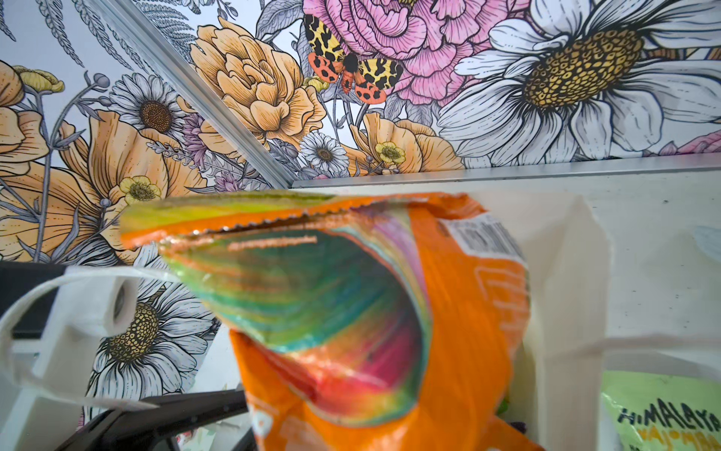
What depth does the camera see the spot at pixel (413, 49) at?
roughly 34.0 centimeters
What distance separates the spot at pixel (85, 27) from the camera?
roughly 41.2 centimeters
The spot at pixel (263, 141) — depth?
roughly 64.4 centimeters
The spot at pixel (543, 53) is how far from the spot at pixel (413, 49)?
roughly 15.3 centimeters
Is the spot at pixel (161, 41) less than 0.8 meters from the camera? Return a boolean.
true
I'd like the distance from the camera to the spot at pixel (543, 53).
roughly 29.5 centimeters
